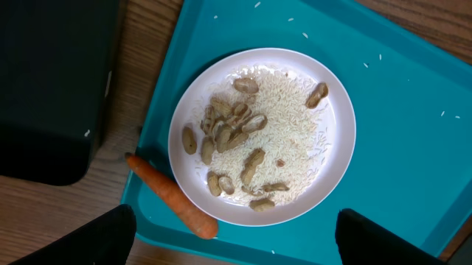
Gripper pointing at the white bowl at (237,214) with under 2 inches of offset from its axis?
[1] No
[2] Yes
1
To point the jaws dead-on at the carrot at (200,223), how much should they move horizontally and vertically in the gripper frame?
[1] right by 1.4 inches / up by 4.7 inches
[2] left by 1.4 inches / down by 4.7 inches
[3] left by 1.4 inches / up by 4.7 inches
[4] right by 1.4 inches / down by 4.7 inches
2
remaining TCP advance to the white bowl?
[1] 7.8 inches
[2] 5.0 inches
2
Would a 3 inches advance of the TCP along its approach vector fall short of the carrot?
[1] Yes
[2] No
1
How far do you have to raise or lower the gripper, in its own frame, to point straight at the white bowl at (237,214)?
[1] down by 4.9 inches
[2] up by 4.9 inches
1
